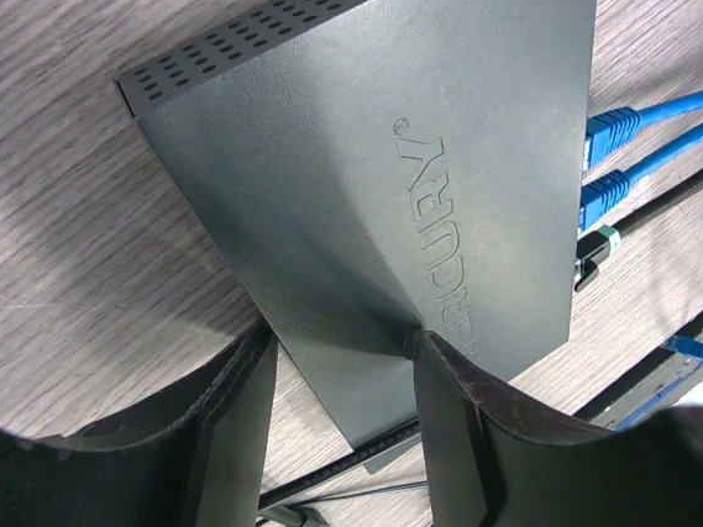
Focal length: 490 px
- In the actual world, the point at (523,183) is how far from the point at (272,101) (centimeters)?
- Around 7.4 centimeters, point to point.
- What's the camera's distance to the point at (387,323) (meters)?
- Somewhere near 0.137 meters.
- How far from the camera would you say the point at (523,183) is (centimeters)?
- The depth is 13.0 centimeters.
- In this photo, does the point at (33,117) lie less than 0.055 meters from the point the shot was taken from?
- No.
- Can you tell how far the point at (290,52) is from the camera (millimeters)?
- Looks like 84 millimeters.
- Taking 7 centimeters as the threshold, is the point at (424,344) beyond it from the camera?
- Yes.
